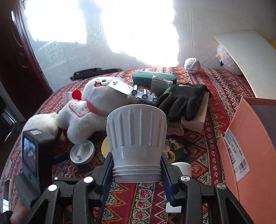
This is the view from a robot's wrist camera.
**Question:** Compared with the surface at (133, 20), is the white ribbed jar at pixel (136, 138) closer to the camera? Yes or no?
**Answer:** Yes.

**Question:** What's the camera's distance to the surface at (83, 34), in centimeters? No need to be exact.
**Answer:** It's about 56 cm away.

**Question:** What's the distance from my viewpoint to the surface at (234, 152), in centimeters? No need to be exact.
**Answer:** 16 cm or so.

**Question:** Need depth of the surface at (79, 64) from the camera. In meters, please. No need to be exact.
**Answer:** It's about 0.69 m away.

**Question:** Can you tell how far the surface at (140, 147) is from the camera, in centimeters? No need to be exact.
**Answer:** Depth: 9 cm.

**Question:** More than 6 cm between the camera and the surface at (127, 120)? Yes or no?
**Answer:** Yes.

